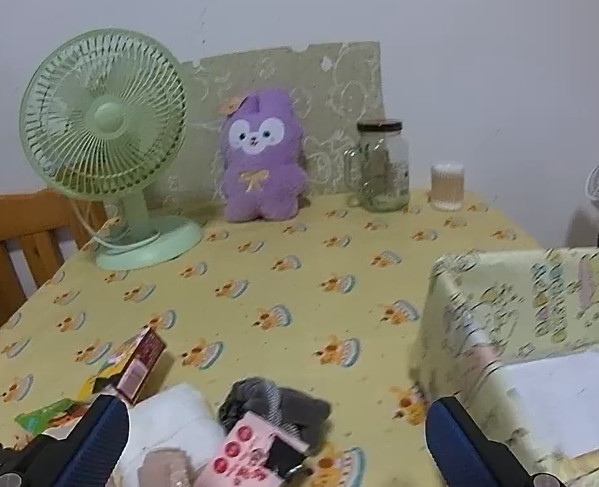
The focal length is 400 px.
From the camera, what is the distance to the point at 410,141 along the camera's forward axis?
693mm

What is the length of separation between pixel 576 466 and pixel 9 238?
982 mm

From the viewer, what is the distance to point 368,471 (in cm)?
20.2

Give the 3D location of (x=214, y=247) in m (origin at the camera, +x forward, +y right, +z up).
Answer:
(0.548, -0.120, -0.005)

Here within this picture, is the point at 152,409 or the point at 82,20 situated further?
the point at 82,20

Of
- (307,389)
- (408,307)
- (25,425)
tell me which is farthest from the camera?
(408,307)

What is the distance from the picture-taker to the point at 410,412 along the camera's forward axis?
24.2 centimetres

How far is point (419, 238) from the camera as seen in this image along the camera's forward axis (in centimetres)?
50.8

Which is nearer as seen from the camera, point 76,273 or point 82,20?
point 76,273

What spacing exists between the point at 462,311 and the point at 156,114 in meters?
0.42

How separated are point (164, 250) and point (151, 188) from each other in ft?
0.80

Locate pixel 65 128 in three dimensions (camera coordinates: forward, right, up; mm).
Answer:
(392, -269, 144)

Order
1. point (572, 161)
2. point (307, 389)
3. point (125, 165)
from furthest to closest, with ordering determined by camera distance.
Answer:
point (572, 161)
point (125, 165)
point (307, 389)

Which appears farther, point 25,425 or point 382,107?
point 382,107

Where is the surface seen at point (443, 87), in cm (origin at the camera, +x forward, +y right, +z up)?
(65.3, 26.4, 29.1)

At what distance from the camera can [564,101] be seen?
64.4 cm

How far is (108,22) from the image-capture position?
0.59 metres

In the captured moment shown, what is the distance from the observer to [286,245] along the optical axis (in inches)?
20.89

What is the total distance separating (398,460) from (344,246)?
1.067 ft

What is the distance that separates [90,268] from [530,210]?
836mm

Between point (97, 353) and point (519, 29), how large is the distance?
85.6cm

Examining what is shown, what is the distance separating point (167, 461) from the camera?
0.587ft

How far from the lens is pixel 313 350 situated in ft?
1.04
